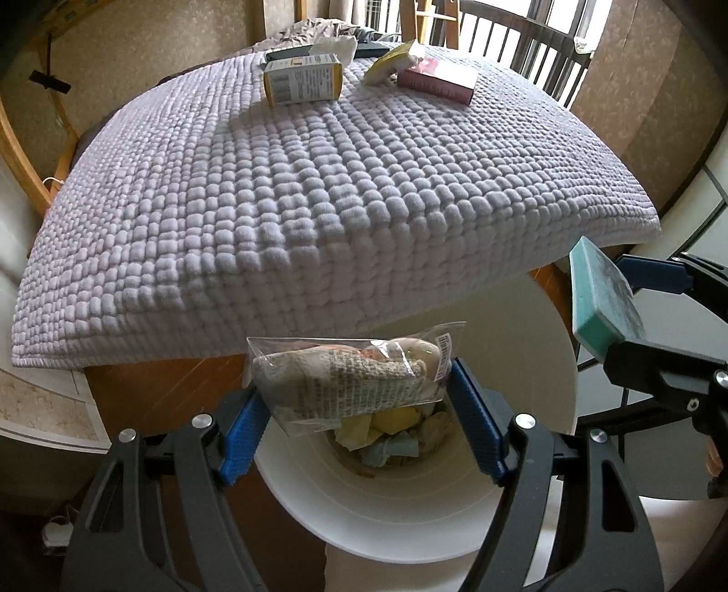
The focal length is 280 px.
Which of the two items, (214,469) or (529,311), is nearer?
(214,469)

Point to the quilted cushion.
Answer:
(319,205)

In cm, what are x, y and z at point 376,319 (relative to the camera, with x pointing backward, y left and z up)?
(-15.3, -0.9, -1.4)

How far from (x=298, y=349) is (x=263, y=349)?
0.039 ft

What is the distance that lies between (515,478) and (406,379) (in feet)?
0.15

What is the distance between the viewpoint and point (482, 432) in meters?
0.07

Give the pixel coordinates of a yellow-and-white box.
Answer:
(303, 82)

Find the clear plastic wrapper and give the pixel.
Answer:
(351, 380)

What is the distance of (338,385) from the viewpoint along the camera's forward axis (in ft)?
0.27

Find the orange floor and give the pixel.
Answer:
(150,405)

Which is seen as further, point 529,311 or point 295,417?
point 529,311

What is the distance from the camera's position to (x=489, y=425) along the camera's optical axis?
6.7cm

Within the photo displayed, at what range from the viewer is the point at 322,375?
8.1 centimetres

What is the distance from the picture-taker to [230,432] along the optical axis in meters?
0.07

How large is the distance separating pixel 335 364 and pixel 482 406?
4.8cm

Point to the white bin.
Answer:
(410,524)

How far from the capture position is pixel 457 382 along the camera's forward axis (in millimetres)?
92

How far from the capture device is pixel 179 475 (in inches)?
1.79

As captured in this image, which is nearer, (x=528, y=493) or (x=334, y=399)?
(x=528, y=493)

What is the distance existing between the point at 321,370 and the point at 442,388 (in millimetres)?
45

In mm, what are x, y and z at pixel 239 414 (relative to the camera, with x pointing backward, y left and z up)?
(-74, 37, -37)

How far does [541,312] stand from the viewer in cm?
20.4
